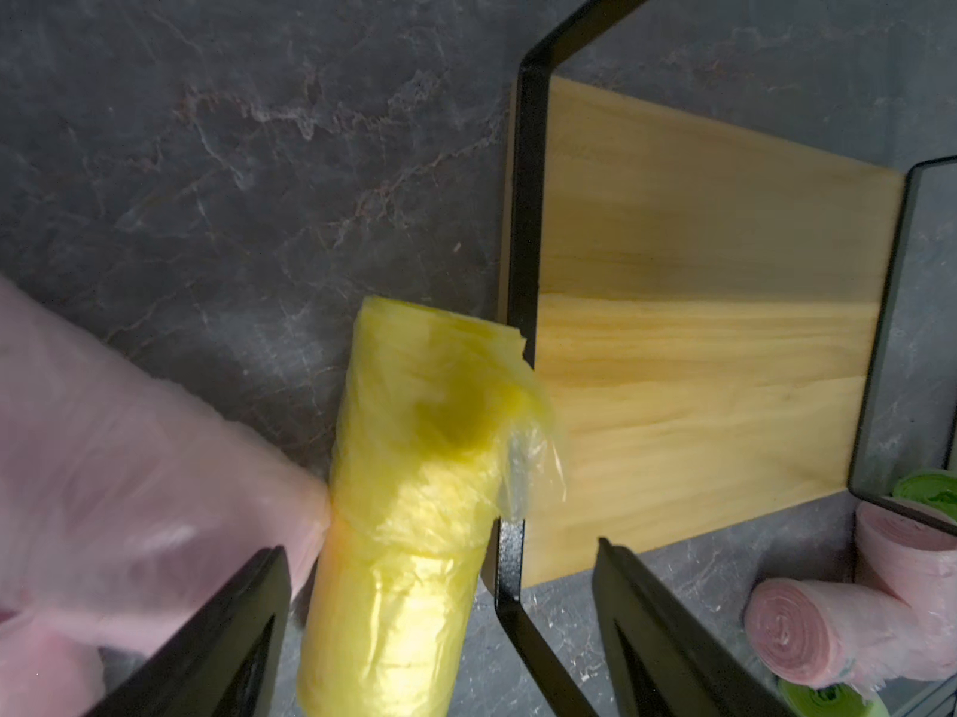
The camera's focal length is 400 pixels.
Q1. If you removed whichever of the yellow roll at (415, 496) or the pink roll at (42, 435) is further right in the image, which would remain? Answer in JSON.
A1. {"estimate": "the pink roll"}

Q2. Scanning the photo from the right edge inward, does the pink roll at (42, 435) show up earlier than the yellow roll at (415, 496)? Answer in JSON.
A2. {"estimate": "no"}

